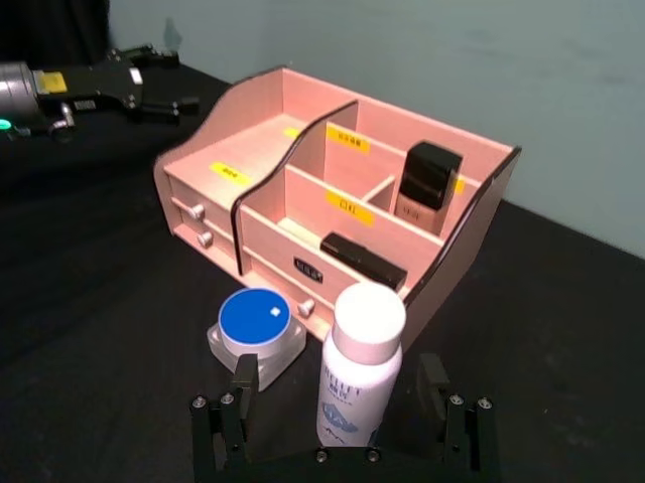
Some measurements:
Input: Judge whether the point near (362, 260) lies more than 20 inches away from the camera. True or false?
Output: False.
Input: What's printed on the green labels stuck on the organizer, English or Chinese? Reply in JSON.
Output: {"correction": "the labels on the organizer are yellow, not green", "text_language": "looks like Chinese characters"}
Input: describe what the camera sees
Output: A pink desktop organizer with compartments and small drawers sits on a black cloth against a pale wall, with a white bottle and a blue-lidded jar in front of it and another robot arm at the upper left.
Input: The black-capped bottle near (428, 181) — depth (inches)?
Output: 12 inches.
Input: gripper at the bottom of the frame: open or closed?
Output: It's open, with the two fingers spread apart.
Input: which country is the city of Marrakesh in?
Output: Morocco
